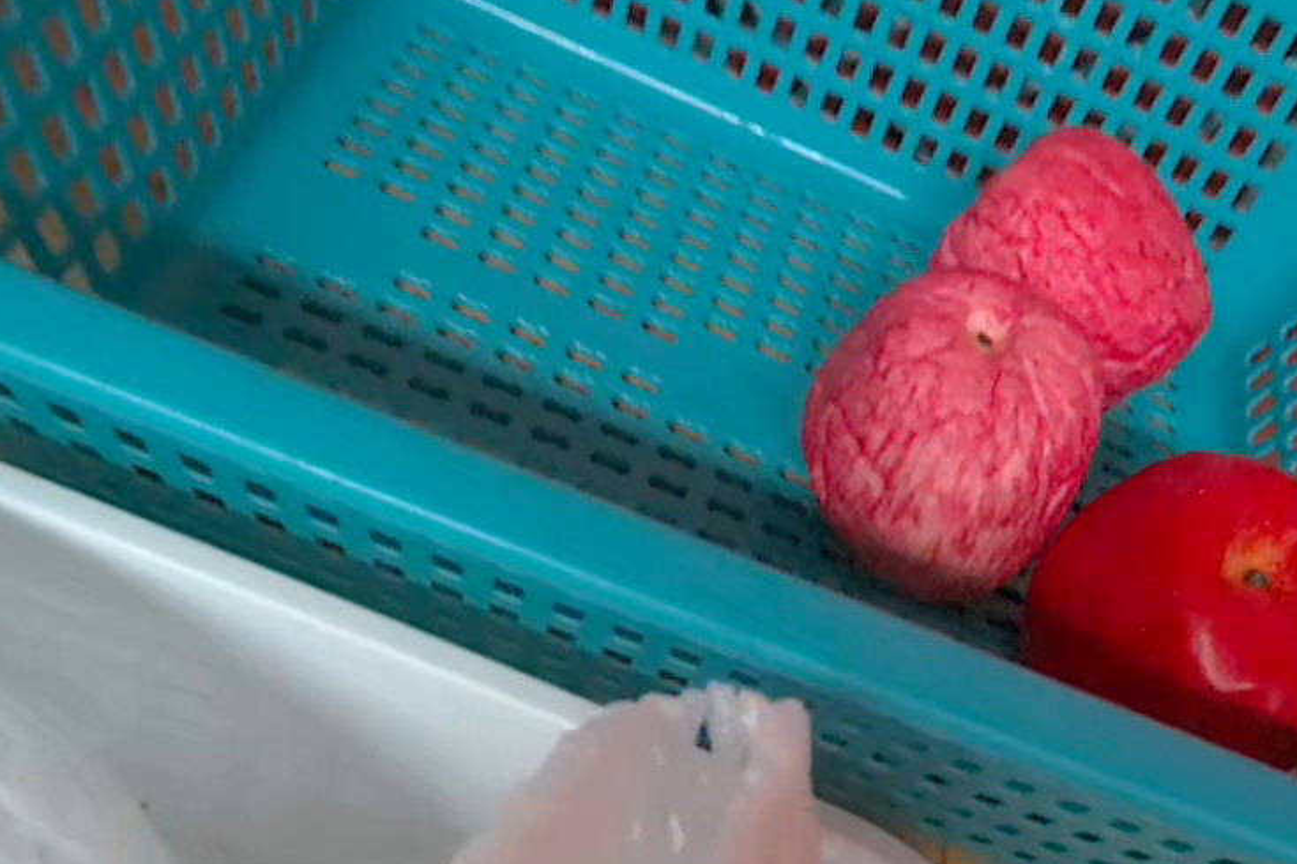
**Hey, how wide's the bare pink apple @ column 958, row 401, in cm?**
6.3 cm

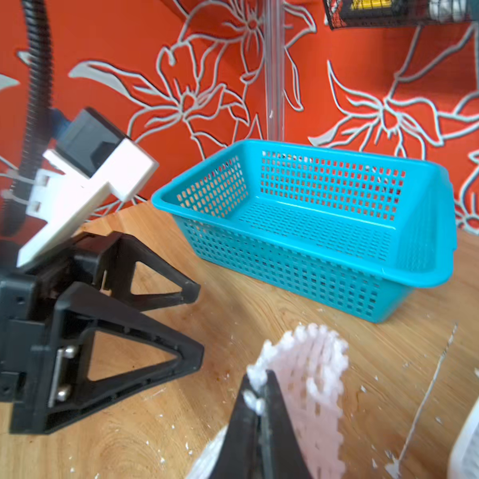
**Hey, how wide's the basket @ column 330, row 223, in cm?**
33.8 cm

